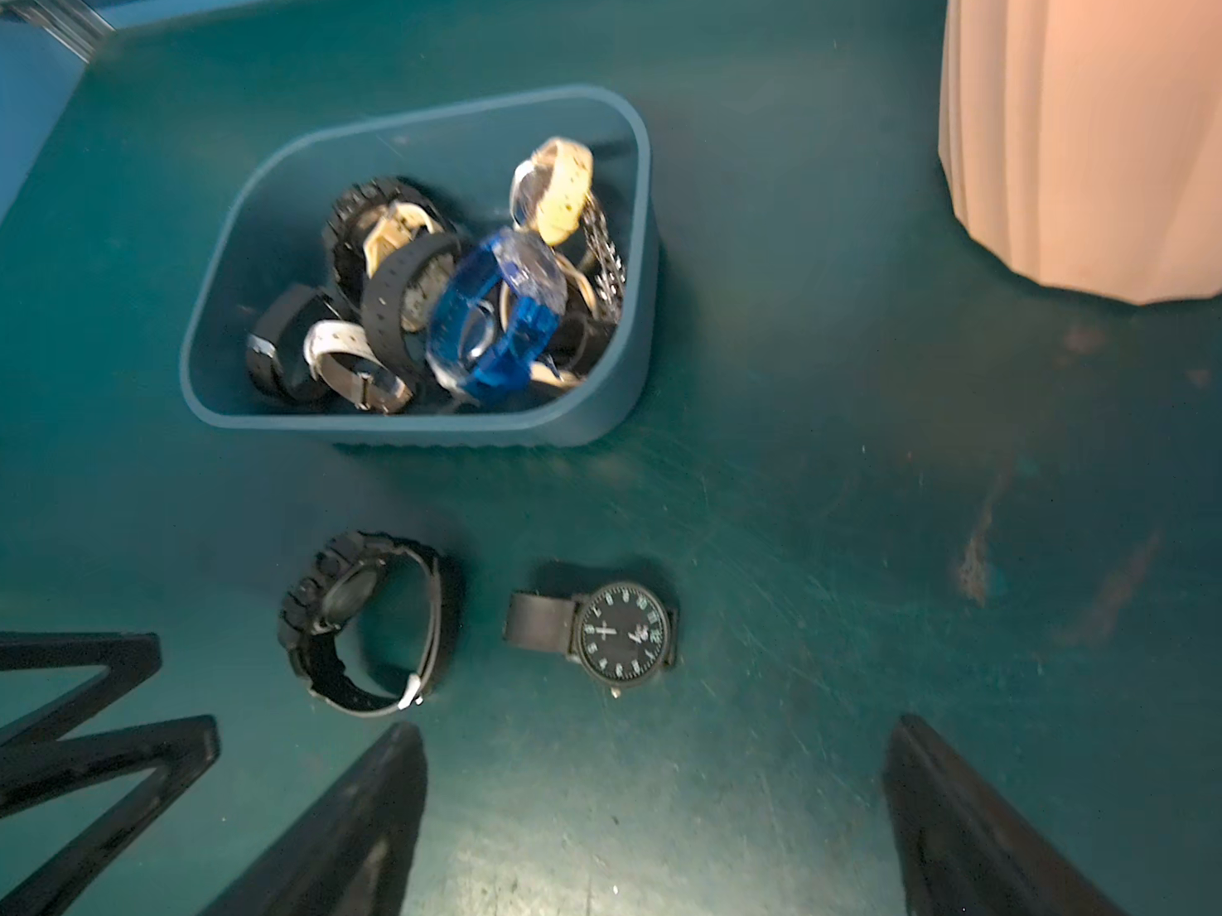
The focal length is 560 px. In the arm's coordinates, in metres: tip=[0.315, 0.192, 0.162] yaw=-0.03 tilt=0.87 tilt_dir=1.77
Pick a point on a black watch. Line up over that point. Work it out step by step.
Black watch: at (611, 626)
Going straight down, the gripper lands at: (734, 719)
Error right in the image ≈ -0.048 m
Error up in the image ≈ 0.034 m
Image right, in the arm's axes = (cos(yaw), sin(yaw)) = (cos(-0.03), sin(-0.03)) = (1.000, -0.030)
Image up, in the arm's axes = (-sin(yaw), cos(yaw)) = (0.030, 1.000)
Move = error right × image right + error up × image up = -0.048 × (1.000, -0.030) + 0.034 × (0.030, 1.000) = (-0.047, 0.035) m
Target = tip + move = (0.315, 0.192) + (-0.047, 0.035) = (0.268, 0.227) m
Length of the move = √((-0.047)² + 0.035²) = 0.059 m
Lined up before the move (within 0.02 m)? 0.059 ≥ 0.02, so no
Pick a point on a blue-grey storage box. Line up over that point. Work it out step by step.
Blue-grey storage box: at (456, 147)
Going straight down, the gripper lands at: (734, 719)
Error right in the image ≈ -0.130 m
Error up in the image ≈ 0.263 m
Image right, in the arm's axes = (cos(yaw), sin(yaw)) = (cos(-0.03), sin(-0.03)) = (1.000, -0.030)
Image up, in the arm's axes = (-sin(yaw), cos(yaw)) = (0.030, 1.000)
Move = error right × image right + error up × image up = -0.130 × (1.000, -0.030) + 0.263 × (0.030, 1.000) = (-0.122, 0.267) m
Target = tip + move = (0.315, 0.192) + (-0.122, 0.267) = (0.193, 0.459) m
Length of the move = √((-0.122)² + 0.267²) = 0.294 m
Lined up before the move (within 0.02 m)? 0.294 ≥ 0.02, so no
